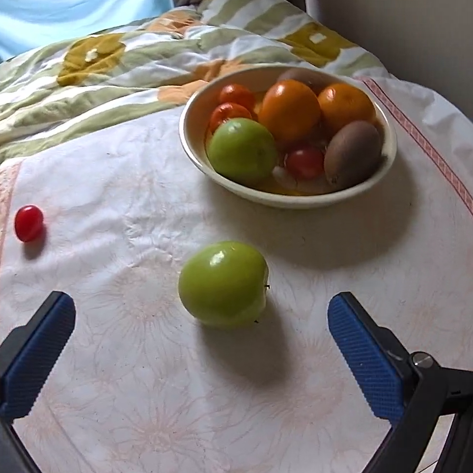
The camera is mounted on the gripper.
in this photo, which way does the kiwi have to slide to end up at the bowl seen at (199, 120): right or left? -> left
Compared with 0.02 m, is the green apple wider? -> yep
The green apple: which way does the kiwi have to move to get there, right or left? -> left
